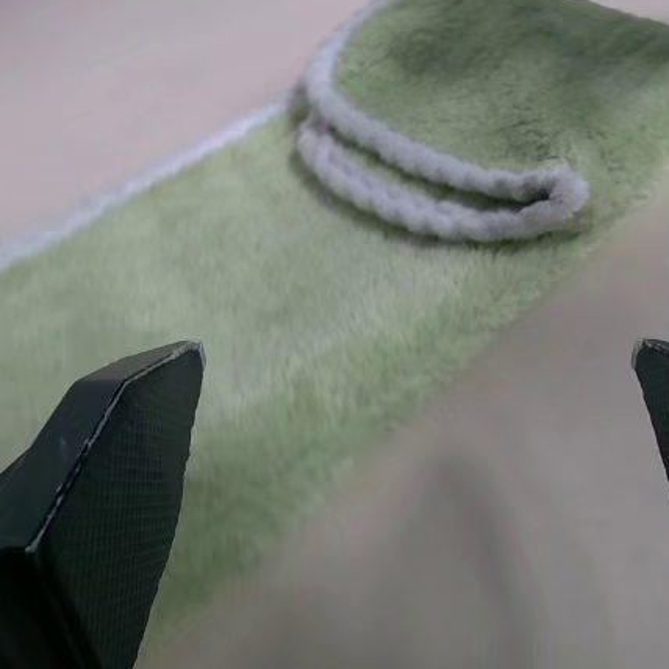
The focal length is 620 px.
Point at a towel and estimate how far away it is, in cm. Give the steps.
Pixel: (479, 96)
Edges: (315, 57), (663, 166)
Size in the image = sqrt((663 - 315)^2 + (166 - 57)^2) = 365 px
Actual size ≈ 12.9 cm
Distance from the camera = focal length * actual size / size in the image = 620 * 12.9 / 365 = 21.9 cm
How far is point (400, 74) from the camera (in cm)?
22.2
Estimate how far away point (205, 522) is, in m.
0.122
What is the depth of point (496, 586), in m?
0.113
